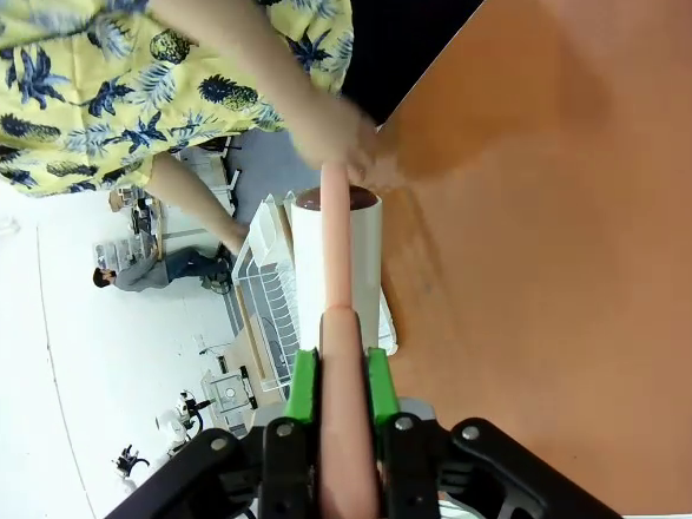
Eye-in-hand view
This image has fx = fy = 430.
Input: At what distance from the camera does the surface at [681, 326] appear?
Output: 28.5 cm
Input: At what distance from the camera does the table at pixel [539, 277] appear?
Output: 42.6 cm
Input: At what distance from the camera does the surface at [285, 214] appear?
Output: 68.4 cm
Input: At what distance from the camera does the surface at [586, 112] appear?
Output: 33.9 cm
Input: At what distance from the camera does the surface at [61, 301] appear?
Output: 465.5 cm
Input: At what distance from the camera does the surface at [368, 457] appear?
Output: 10.8 cm
